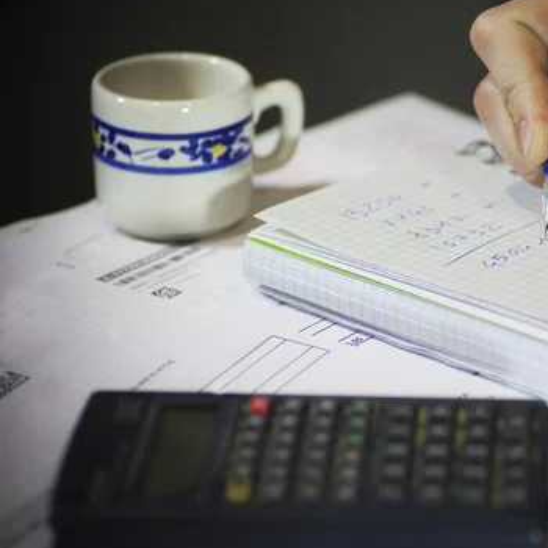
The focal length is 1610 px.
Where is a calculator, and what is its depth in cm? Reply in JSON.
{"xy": [309, 479], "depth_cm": 45.0}
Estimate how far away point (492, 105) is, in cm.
61.2
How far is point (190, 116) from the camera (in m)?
0.58
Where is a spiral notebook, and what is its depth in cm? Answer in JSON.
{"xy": [520, 281], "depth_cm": 52.8}
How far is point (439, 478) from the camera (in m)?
0.45
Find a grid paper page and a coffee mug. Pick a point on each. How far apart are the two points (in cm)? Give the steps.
Grid paper page: at (512, 249), depth ~ 55.1 cm
Coffee mug: at (183, 141), depth ~ 58.1 cm
Difference in the image plane ~ 12.5 cm
Depth difference = 58.1 - 55.1 = 3.0 cm
Distance = sqrt(difference in the image plane**2 + depth difference**2) = sqrt(12.5**2 + 3.0**2) = 12.9 cm
